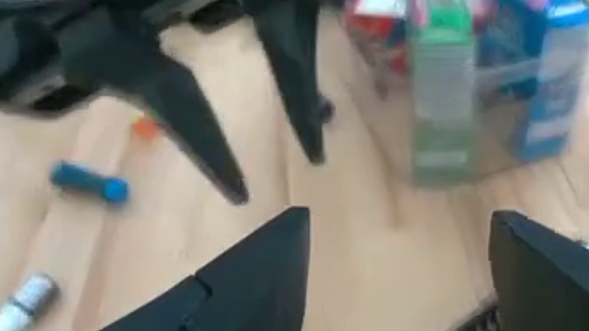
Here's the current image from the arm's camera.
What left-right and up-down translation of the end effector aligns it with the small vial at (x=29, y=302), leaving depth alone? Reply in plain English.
Needs 214 millimeters left and 162 millimeters down to point at the small vial at (x=29, y=302).
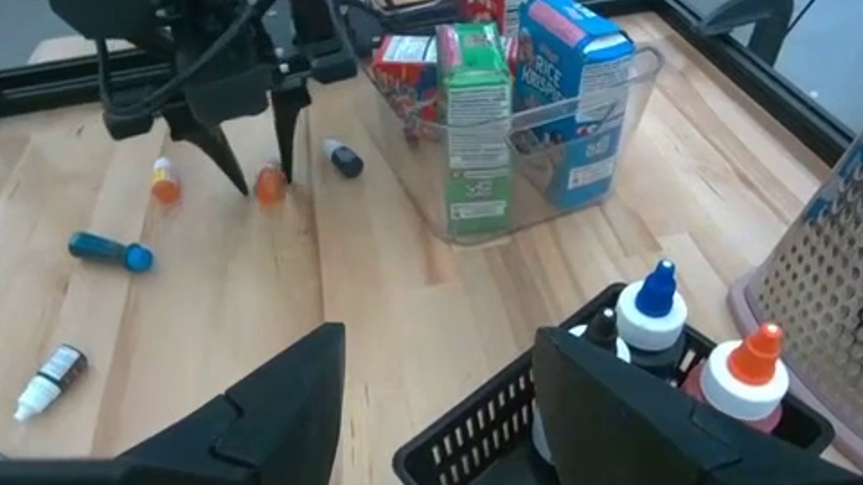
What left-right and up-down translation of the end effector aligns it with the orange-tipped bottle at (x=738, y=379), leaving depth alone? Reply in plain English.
Needs 116 millimeters right and 66 millimeters down to point at the orange-tipped bottle at (x=738, y=379).
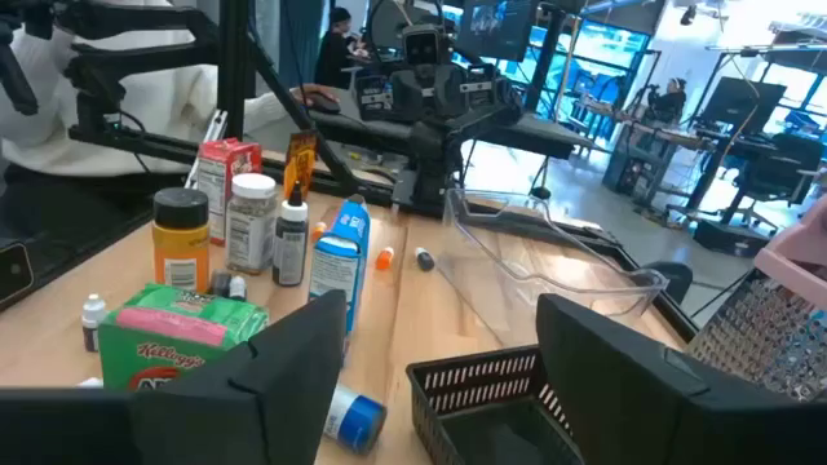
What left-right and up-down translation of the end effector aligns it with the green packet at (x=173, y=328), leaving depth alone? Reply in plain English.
Needs 130 millimeters left and 63 millimeters down to point at the green packet at (x=173, y=328).
